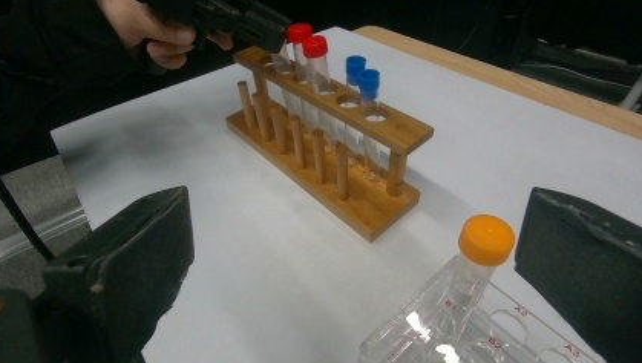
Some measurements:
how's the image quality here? It's a bit soft and grainy with dim, uneven lighting, but the main objects are easy to make out.
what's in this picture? A wrist or gripper camera view of a white tabletop with a wooden rack of capped tubes, a clear plastic tray holding an orange-capped tube, and a hand with a black device at the top left.
Tell me which of the orange screw cap at [486, 241] and the spot at pixel [403, 124] is more distant from the lens. spot at pixel [403, 124]
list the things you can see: A wooden tube rack, clear tubes with red, blue and orange caps, a clear plastic tray, dark gripper jaws, a white table surface and a hand with a black device.
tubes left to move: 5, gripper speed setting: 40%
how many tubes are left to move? There are 5 tubes left to move.
